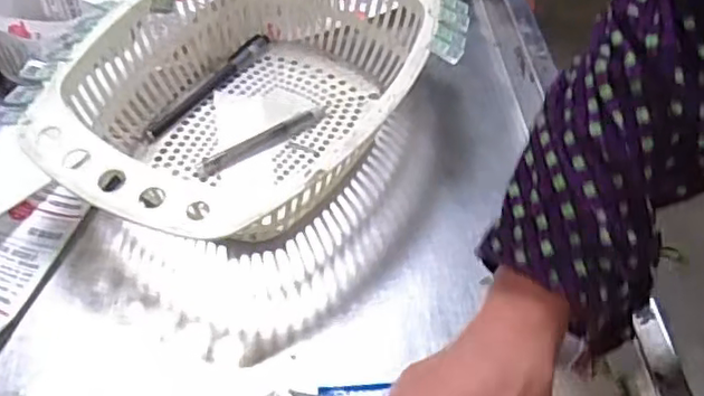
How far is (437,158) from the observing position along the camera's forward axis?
559mm

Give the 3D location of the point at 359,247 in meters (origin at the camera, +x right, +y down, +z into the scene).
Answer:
(0.005, 0.036, 0.506)

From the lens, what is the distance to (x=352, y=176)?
540mm

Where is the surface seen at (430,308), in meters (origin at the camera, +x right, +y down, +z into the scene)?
(0.053, 0.073, 0.468)

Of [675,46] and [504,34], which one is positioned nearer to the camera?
[675,46]

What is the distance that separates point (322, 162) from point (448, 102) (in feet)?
0.660

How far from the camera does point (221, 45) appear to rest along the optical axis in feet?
1.962

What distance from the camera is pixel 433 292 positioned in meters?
0.477

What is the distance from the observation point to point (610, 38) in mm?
353

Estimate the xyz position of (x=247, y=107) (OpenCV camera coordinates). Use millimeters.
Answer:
(-84, -73, 568)

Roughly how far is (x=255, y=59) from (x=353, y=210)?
168 millimetres

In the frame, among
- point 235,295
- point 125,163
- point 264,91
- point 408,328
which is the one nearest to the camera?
point 125,163

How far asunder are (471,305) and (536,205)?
14.3 centimetres

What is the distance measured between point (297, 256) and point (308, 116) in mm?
118

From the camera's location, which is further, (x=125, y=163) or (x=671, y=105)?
(x=125, y=163)

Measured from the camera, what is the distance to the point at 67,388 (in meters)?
0.429

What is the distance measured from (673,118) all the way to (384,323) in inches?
8.75

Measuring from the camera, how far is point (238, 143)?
1.761ft

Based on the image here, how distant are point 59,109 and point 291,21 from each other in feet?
0.807

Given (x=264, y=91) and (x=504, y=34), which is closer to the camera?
(x=264, y=91)

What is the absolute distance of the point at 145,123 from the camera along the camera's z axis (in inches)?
21.34

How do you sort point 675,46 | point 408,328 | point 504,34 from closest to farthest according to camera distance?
point 675,46 < point 408,328 < point 504,34

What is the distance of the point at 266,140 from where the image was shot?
1.776ft
